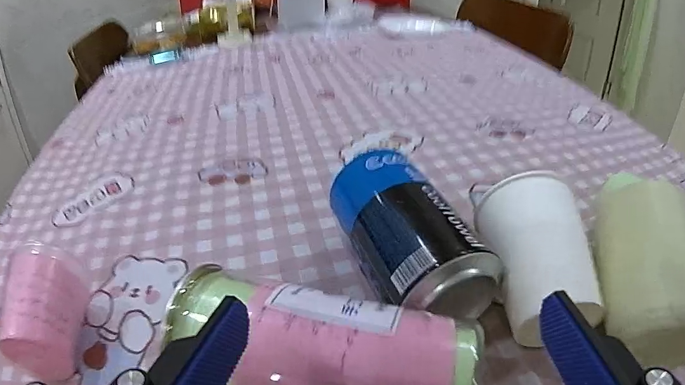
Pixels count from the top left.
What's the camera's distance to the blue-and-black can? Roughly is fine. Answer: 184 millimeters
Determine the physical width of the blue-and-black can. Roughly is fine. Answer: 59 millimeters
So how far away from us is the white paper cup at (528, 220) in this picture? Roughly is fine. Answer: 211 millimeters
